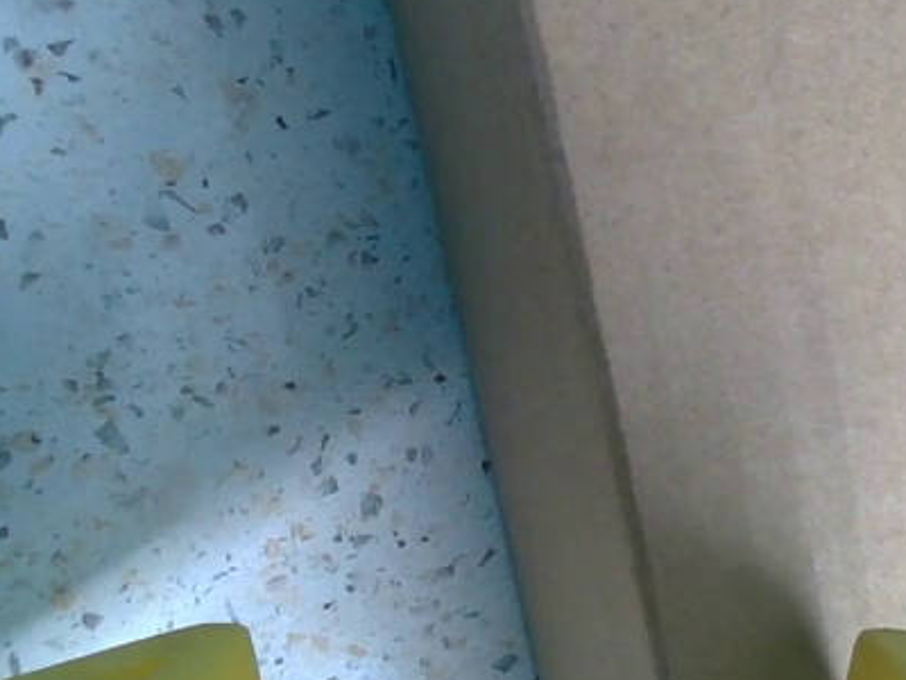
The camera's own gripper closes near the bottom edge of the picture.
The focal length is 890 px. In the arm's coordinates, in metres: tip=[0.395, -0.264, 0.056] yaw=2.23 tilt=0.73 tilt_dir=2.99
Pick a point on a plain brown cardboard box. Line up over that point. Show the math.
Plain brown cardboard box: at (843, 123)
Going straight down, the gripper lands at: (397, 583)
Offset right in the image ≈ 0.031 m
Offset up in the image ≈ 0.060 m
Image right, in the arm's axes = (cos(yaw), sin(yaw)) = (cos(2.23), sin(2.23)) = (-0.612, 0.790)
Image up, in the arm's axes = (-sin(yaw), cos(yaw)) = (-0.790, -0.612)
Move = offset right × image right + offset up × image up = 0.031 × (-0.612, 0.790) + 0.060 × (-0.790, -0.612) = (-0.066, -0.012) m
New position = tip + move = (0.395, -0.264) + (-0.066, -0.012) = (0.329, -0.276) m
Length of the move = √((-0.066)² + (-0.012)²) = 0.067 m
Lined up to begin with (within 0.02 m)? 0.067 ≥ 0.02, so no
